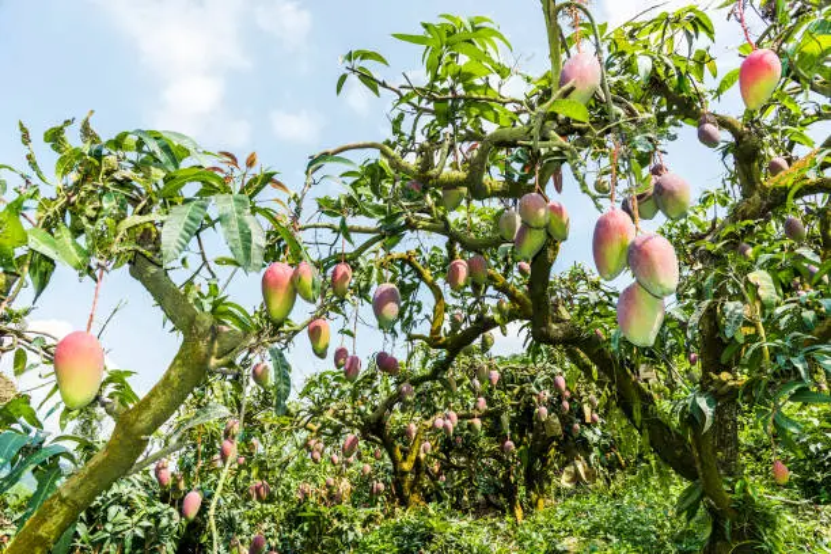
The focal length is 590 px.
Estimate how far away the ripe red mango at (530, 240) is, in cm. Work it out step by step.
Edges: (525, 224), (525, 260)
Real size ≈ 7.8 cm
Size in the image = 260 - 224 = 36 px
Depth = focal length × real size / size in the image = 590 × 7.8 / 36 = 127.8 cm
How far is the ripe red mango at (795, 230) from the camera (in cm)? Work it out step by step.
Edges: (795, 216), (795, 241)
Real size ≈ 8.5 cm
Size in the image = 241 - 216 = 25 px
Depth = focal length × real size / size in the image = 590 × 8.5 / 25 = 200.6 cm
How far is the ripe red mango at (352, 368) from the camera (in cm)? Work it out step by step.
Edges: (357, 355), (348, 380)
Real size ≈ 9.6 cm
Size in the image = √((357 - 348)² + (380 - 355)²) = 27 px
Depth = focal length × real size / size in the image = 590 × 9.6 / 27 = 209.8 cm
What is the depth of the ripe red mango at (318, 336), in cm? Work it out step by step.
Edges: (318, 318), (318, 358)
Real size ≈ 9.8 cm
Size in the image = 358 - 318 = 40 px
Depth = focal length × real size / size in the image = 590 × 9.8 / 40 = 144.6 cm
